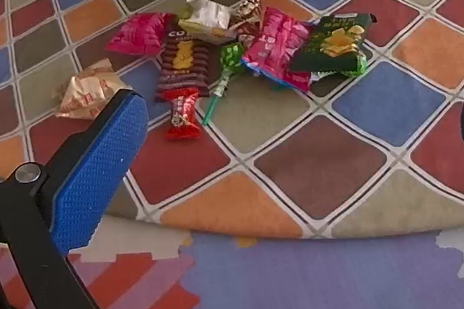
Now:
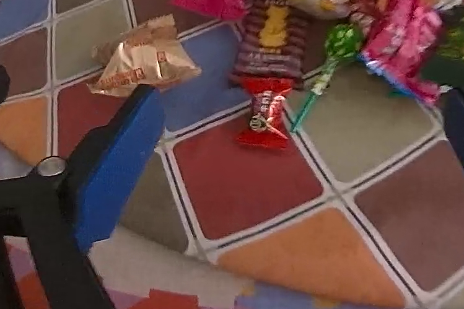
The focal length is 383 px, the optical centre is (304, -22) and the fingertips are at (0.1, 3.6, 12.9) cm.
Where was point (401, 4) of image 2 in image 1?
[272, 21]
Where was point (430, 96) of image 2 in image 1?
[303, 84]
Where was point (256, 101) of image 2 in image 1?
[174, 105]
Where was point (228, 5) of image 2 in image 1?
[148, 45]
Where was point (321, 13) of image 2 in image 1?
[215, 39]
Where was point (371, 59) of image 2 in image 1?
[250, 62]
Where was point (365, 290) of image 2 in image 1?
[268, 225]
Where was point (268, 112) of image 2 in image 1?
[183, 110]
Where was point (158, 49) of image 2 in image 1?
[100, 79]
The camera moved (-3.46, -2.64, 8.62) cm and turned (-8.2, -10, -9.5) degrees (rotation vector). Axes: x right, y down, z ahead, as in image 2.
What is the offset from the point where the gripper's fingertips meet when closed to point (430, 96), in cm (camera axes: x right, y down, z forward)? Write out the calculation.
In image 1: (303, 84)
Lens distortion: too large to triangulate
Estimated depth: about 21.2 cm
Right of the camera: about 7.5 cm
Down from the camera: about 7.1 cm
Offset = (right, down, depth) - fingertips = (7.5, 7.1, 21.2) - (0.1, 3.6, 12.9) = (7.4, 3.5, 8.3) cm
Between the fingers? no
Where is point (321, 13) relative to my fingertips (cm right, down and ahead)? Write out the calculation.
In image 1: (215, 39)
Lens distortion: too large to triangulate
Estimated depth: about 25.7 cm
Right of the camera = (x - centre x) * depth / focal length = (321 - 304) * 25.7 / 383 = 1.1 cm
Down from the camera = (y - centre y) * depth / focal length = (13 - (-22)) * 25.7 / 383 = 2.3 cm
Offset = (right, down, depth) - fingertips = (1.1, 2.3, 25.7) - (0.1, 3.6, 12.9) = (1.0, -1.3, 12.8) cm
Between the fingers? no
